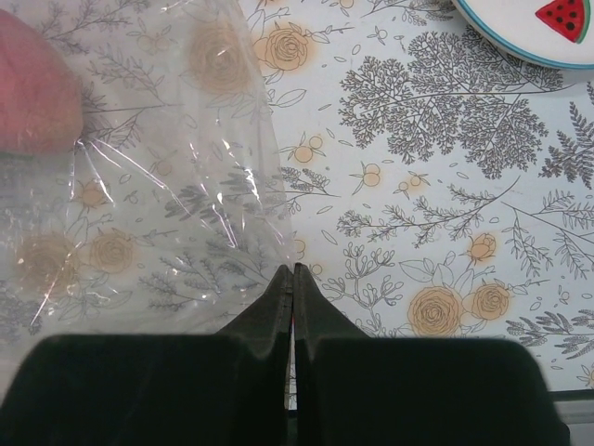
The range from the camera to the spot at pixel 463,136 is 24cm.
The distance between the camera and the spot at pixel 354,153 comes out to 24cm.
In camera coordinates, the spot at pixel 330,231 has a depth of 24cm.
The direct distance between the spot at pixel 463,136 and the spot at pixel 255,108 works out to 14cm.
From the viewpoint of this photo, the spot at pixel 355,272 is 25cm away.
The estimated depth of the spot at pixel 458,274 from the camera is 25cm.
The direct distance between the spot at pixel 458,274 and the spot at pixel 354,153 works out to 11cm.
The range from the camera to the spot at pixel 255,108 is 23cm.
